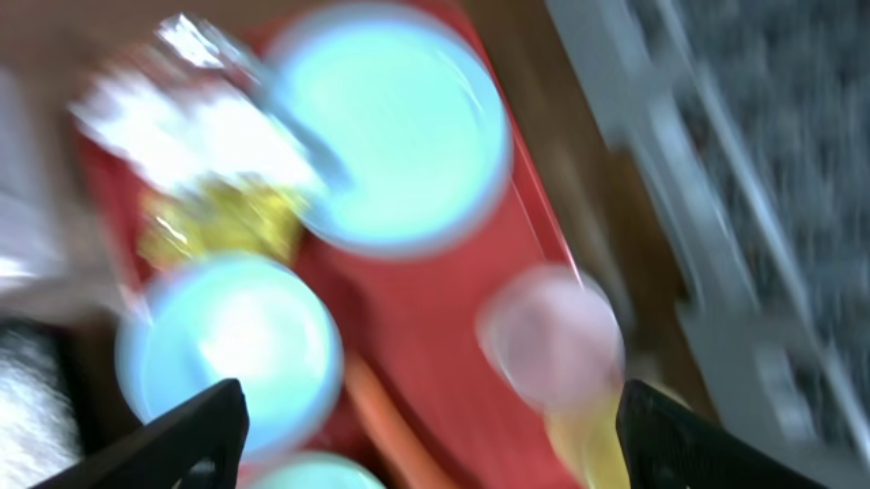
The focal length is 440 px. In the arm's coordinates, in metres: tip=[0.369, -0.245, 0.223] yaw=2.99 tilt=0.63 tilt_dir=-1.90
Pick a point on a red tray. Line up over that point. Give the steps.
Red tray: pixel (403, 304)
Spot straight below the gripper: (392, 343)
Gap right in the picture ≈ 0.008 m
Gap up in the picture ≈ 0.028 m
Picture right, in the arm's axes = (cos(yaw), sin(yaw)) = (cos(2.99), sin(2.99)) = (-0.989, 0.151)
Picture up, in the arm's axes = (-sin(yaw), cos(yaw)) = (-0.151, -0.989)
Move = gap right × picture right + gap up × picture up = 0.008 × (-0.989, 0.151) + 0.028 × (-0.151, -0.989) = (-0.012, -0.026) m
Goal = tip + move = (0.369, -0.245) + (-0.012, -0.026) = (0.357, -0.271) m
Distance to move = √((-0.012)² + (-0.026)²) = 0.029 m
Lined up already (within 0.02 m)? 0.029 ≥ 0.02, so no
